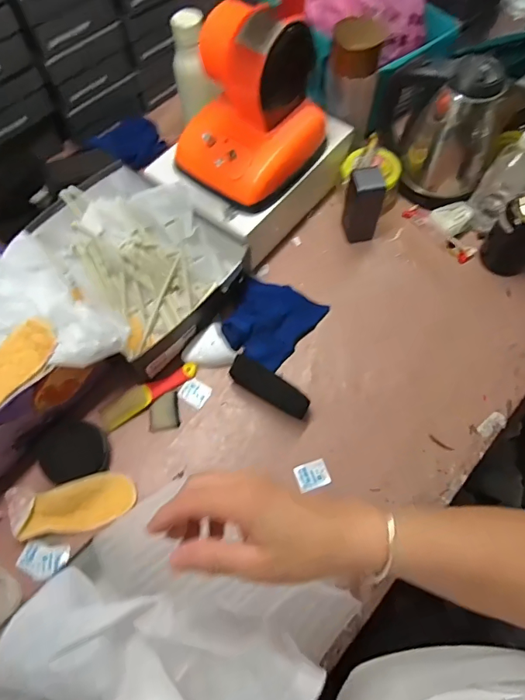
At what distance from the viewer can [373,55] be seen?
693mm

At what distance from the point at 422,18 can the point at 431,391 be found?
0.664m

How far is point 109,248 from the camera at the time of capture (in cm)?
73.9

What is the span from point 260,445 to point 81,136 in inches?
29.04

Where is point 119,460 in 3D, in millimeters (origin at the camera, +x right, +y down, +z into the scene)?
(-209, 160, 647)

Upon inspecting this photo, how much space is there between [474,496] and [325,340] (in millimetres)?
520

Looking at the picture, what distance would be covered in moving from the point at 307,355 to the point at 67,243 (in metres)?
0.434

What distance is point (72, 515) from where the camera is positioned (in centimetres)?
61.2

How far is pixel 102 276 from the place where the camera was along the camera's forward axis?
730mm

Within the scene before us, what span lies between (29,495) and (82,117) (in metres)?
0.727

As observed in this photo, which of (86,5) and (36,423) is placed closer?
(36,423)

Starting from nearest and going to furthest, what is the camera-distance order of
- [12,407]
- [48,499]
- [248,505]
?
[248,505] → [12,407] → [48,499]

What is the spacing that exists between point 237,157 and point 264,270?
19.2cm

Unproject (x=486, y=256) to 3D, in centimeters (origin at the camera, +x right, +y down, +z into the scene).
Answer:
(38.1, -16.0, 75.5)

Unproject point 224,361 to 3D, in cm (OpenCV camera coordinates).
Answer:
(-6.0, 1.8, 69.2)

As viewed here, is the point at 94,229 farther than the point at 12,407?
Yes

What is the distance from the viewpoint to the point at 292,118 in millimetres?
671

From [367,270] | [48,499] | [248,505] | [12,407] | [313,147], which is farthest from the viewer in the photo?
[367,270]

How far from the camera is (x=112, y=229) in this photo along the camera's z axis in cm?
75.2

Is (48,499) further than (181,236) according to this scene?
No

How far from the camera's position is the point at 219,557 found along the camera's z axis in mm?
289

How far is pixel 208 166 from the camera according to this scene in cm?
68.0

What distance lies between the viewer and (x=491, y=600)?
1.071 ft
